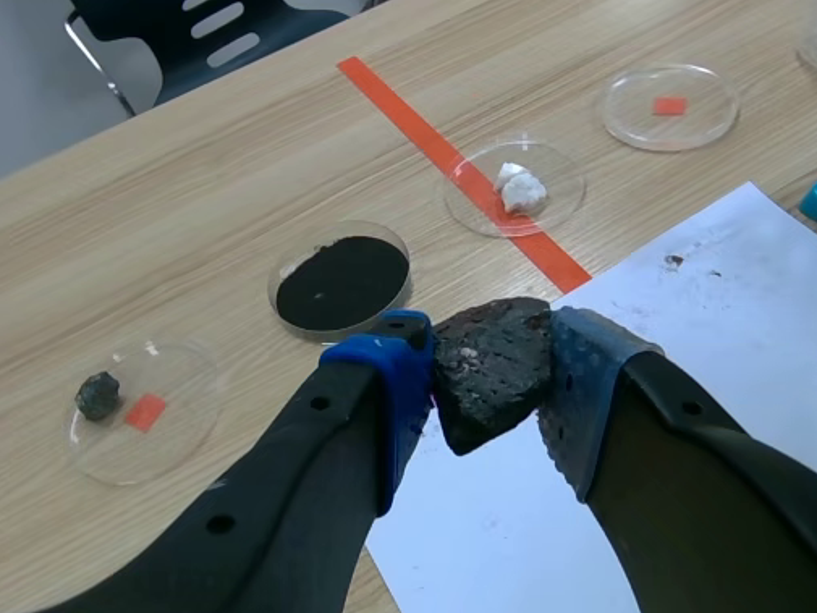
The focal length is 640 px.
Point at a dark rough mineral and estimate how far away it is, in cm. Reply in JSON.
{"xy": [494, 363], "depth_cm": 13.5}
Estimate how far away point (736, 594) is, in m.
0.082
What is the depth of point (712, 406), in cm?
9.9
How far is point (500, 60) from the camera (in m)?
0.502
